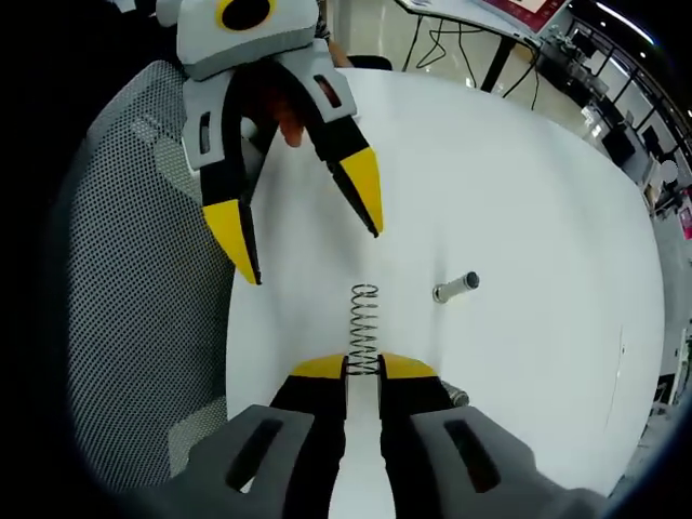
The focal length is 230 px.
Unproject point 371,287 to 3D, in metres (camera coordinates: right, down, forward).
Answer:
(0.014, 0.024, 0.188)

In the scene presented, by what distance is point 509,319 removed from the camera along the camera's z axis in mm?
179

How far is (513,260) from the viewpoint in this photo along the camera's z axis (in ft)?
0.648

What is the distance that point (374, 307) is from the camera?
18.4 cm

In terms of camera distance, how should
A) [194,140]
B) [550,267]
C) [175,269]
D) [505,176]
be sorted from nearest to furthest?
[194,140]
[175,269]
[550,267]
[505,176]

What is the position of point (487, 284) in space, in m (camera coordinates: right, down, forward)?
(0.125, 0.026, 0.189)

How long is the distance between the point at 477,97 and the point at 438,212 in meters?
0.284

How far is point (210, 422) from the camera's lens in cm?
15.2

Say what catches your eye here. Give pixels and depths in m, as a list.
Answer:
- loose spring (363, 313): 0.182 m
- bare metal pin (455, 288): 0.148 m

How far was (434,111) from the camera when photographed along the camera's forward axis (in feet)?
0.866

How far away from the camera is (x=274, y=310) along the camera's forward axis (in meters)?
0.182

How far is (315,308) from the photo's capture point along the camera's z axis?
0.183 m

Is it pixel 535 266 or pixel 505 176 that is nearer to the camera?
pixel 535 266

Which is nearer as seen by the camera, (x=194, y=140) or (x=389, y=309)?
(x=194, y=140)

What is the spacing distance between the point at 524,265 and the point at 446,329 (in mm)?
118

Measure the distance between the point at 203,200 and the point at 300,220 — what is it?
0.112m

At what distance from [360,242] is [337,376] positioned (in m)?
0.130

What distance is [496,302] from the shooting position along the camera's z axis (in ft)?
0.604
